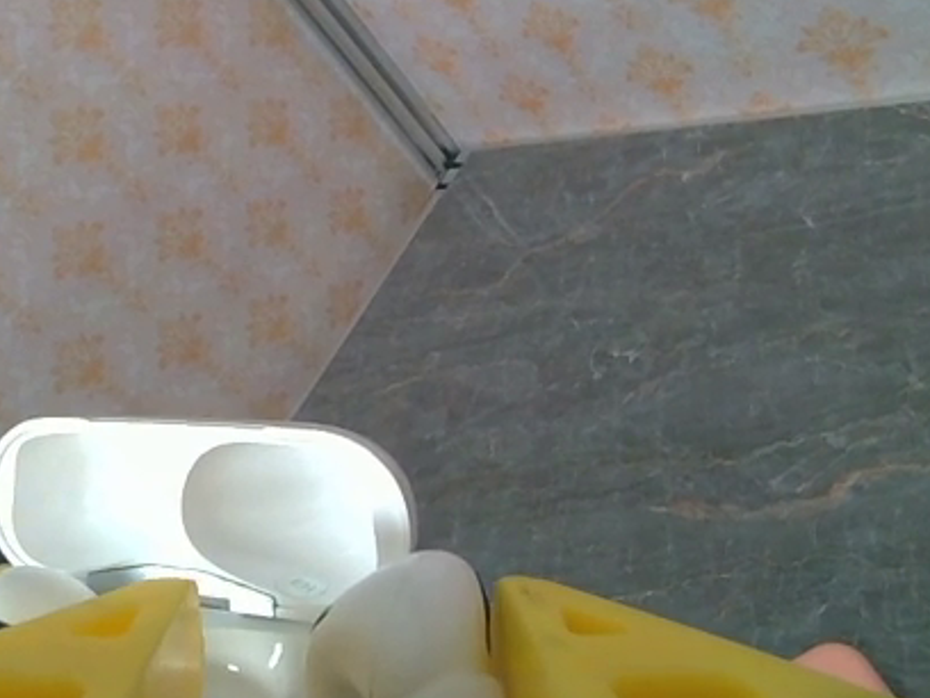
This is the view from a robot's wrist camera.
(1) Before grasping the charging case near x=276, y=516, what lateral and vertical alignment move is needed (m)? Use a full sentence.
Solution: Relative to where the gripper currently aims, the charging case lies 0.008 m to the left and 0.002 m up.
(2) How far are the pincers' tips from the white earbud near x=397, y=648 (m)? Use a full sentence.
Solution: The distance separating the white earbud near x=397, y=648 from the fingertips is 0.012 m.
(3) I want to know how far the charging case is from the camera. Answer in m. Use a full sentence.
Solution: The charging case is at a depth of 0.105 m.
